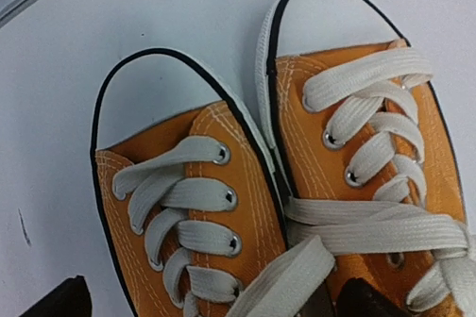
So is the shoe @ (x=357, y=138) left of the fingers, or right of them?
[A] left
[B] right
[B]
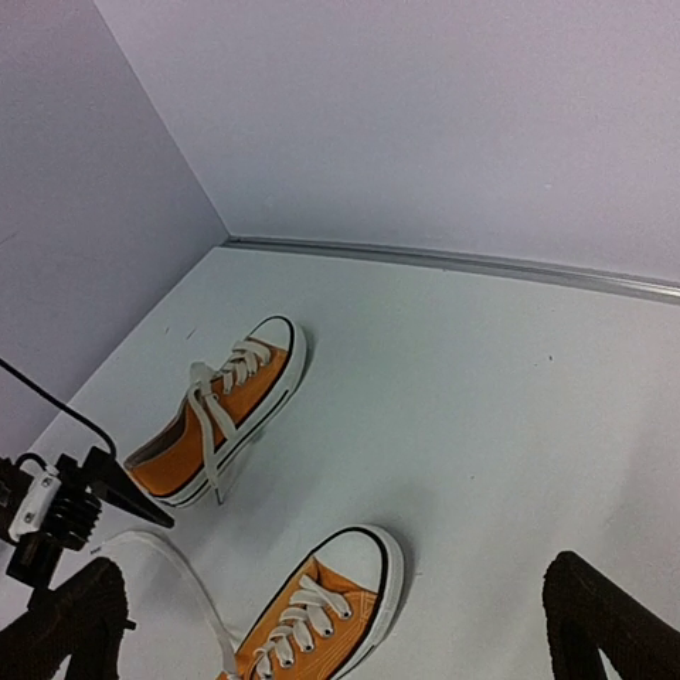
So is the shoe @ (x=230, y=403) left of the fingers, or right of them?
[A] left
[B] right
[A]
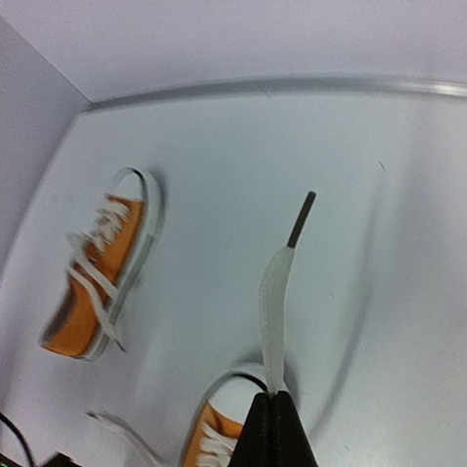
So is the metal strip @ (x=399, y=87) left of the fingers, or right of them?
[A] right
[B] left
[A]
